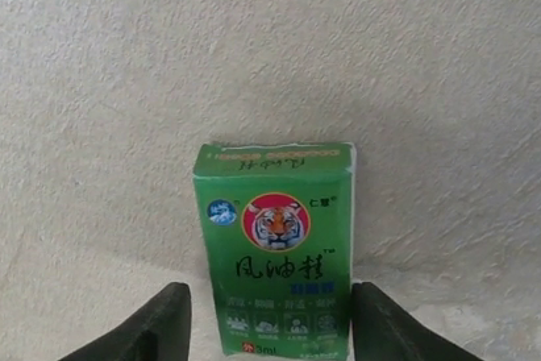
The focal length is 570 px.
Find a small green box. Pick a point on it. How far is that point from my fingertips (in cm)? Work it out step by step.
Where the fingertips would meet: pixel (270, 293), depth ≈ 15.0 cm
Small green box: pixel (275, 191), depth ≈ 12.3 cm
Forward = object depth − fingertip depth = 12.3 − 15.0 = -2.7 cm
Right of the fingertips ≈ 0.1 cm
Down from the fingertips ≈ -2.4 cm
Straight-line distance = √(forward² + right² + down²) = √((-2.7)² + 0.1² + (-2.4)²) = 3.6 cm
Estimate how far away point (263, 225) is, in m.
0.127
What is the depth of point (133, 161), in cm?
14.1
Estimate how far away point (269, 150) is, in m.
0.130
